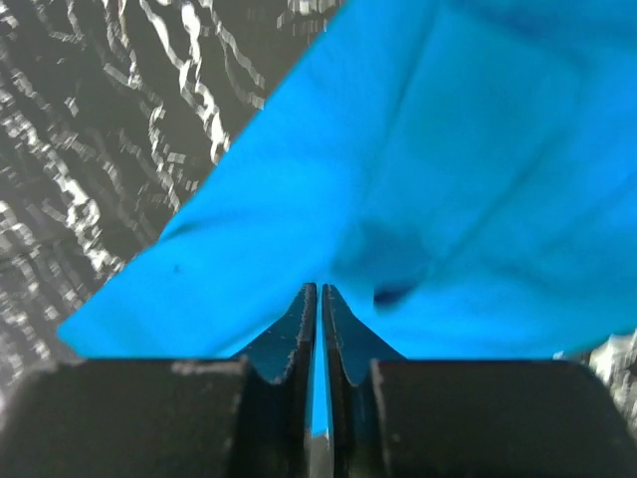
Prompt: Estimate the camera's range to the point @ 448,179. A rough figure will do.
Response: Around 21 cm.

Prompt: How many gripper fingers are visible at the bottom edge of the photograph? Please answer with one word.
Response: Two

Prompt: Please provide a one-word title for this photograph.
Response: Fabric

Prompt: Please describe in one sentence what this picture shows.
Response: The picture shows a piece of bright blue fabric lying on a dark surface with white, marble-like veining, with the dark fingers of a gripper in the foreground.

